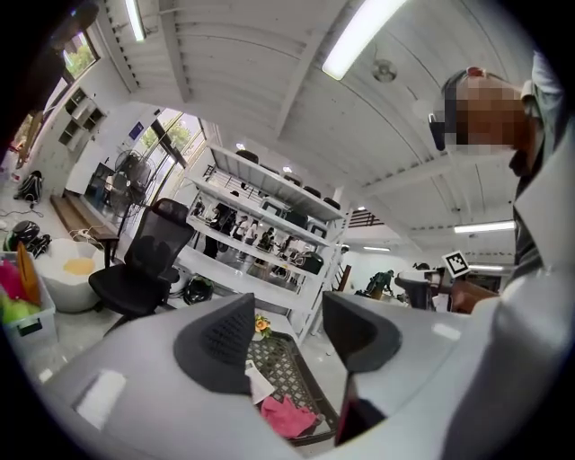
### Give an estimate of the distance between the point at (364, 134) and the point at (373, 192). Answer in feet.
Roughly 3.6 feet.

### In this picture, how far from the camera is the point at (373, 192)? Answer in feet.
It's 7.3 feet away.

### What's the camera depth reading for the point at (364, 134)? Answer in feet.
Depth: 4.9 feet.

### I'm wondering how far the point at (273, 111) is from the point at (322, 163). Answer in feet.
Approximately 3.9 feet.

